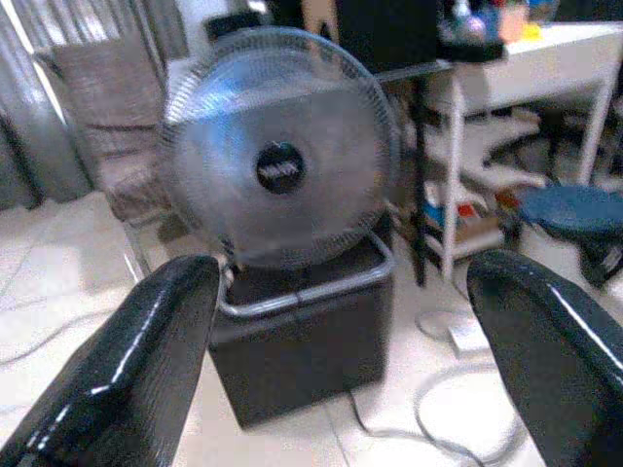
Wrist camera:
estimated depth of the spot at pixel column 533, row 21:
122.9 centimetres
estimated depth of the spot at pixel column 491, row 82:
100.3 centimetres
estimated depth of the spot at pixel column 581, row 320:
6.8 centimetres
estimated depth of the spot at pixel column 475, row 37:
96.2 centimetres
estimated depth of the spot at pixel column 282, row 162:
71.5 centimetres
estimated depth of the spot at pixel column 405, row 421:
94.4 centimetres
